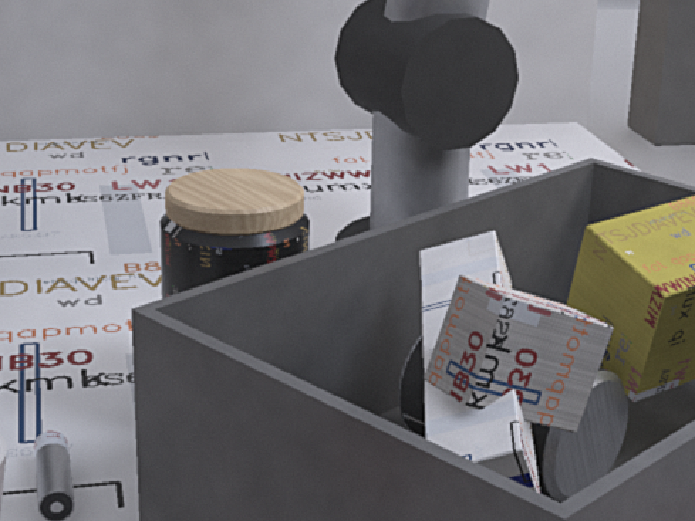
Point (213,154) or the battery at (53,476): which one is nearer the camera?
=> battery at (53,476)
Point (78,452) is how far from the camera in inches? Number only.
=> 30.6
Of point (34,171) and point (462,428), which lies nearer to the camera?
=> point (462,428)
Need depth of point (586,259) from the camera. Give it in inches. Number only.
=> 29.0
